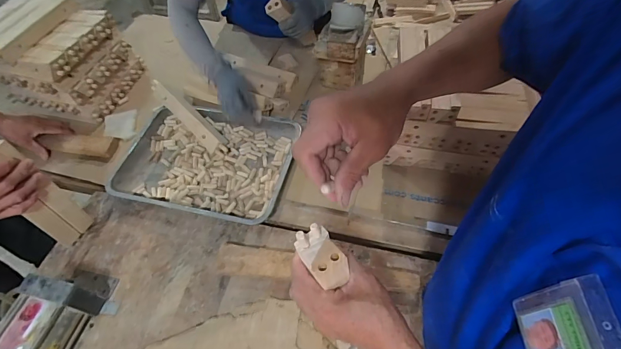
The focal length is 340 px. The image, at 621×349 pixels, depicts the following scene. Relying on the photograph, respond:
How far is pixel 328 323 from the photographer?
368 millimetres

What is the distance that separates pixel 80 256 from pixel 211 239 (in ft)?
0.87

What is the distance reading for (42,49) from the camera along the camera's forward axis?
2.655ft

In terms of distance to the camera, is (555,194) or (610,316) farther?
(555,194)

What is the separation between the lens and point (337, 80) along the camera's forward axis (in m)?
0.93

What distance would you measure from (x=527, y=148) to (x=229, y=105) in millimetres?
565

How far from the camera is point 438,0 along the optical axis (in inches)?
89.63

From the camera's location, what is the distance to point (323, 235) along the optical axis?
392 millimetres

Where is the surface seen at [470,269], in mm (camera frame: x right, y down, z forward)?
(179, 106, 374)

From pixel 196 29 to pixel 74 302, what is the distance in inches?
24.15

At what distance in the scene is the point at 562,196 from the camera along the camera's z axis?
0.807 ft

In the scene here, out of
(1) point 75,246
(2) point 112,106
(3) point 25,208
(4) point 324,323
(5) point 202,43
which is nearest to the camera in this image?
(4) point 324,323

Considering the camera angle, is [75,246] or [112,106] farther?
[112,106]

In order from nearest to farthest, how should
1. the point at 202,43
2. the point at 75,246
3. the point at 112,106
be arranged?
1. the point at 75,246
2. the point at 202,43
3. the point at 112,106

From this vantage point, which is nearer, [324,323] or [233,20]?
[324,323]

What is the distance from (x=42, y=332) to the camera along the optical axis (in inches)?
20.53

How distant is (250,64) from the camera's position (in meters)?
0.97

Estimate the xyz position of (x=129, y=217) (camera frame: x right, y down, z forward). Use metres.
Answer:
(-0.394, 0.094, 0.729)

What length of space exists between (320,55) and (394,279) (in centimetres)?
56.3

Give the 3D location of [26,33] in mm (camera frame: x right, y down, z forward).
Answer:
(-674, -334, 796)

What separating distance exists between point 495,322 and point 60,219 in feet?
2.41

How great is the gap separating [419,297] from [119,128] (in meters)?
0.85

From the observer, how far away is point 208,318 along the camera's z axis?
23.55 inches
